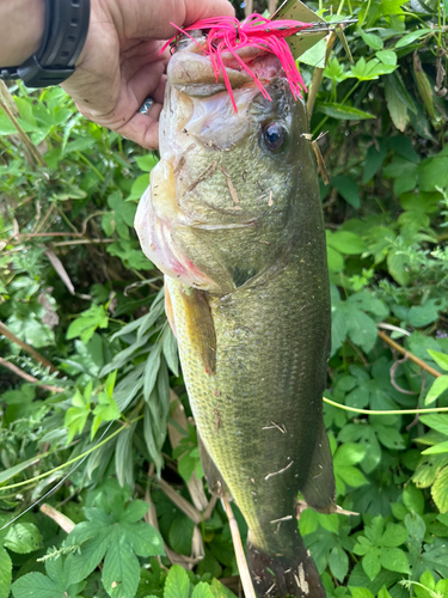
Query: Before I pick it up, is the pink fishing lure wider than 30 millimetres? (yes/no)
Result: Yes.
Query: Estimate how far from the lens the pink fishing lure is. Report lengths in mm. Roughly is fine.
Result: The pink fishing lure is at a depth of 261 millimetres.
